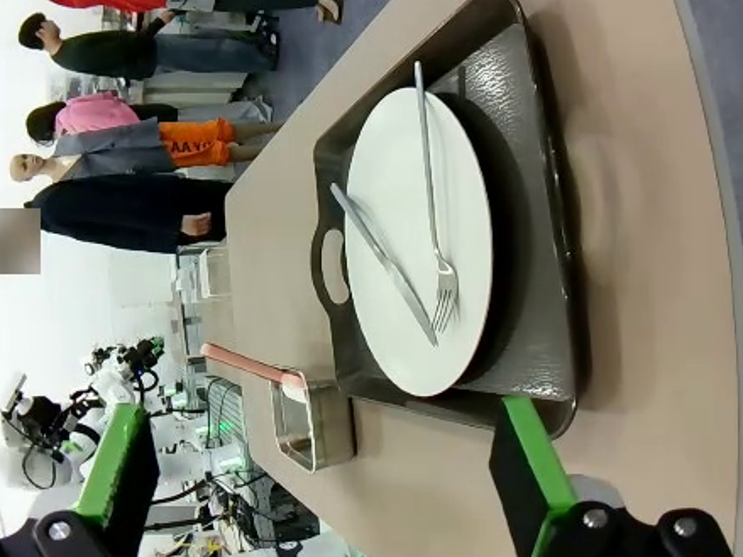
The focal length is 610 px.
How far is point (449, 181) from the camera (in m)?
0.450
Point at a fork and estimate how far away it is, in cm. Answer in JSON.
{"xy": [447, 276], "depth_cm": 46.9}
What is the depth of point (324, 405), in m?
0.689
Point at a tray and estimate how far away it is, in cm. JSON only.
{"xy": [493, 83], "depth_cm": 41.7}
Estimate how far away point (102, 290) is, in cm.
485.3
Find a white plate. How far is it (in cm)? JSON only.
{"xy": [388, 193], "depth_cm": 55.3}
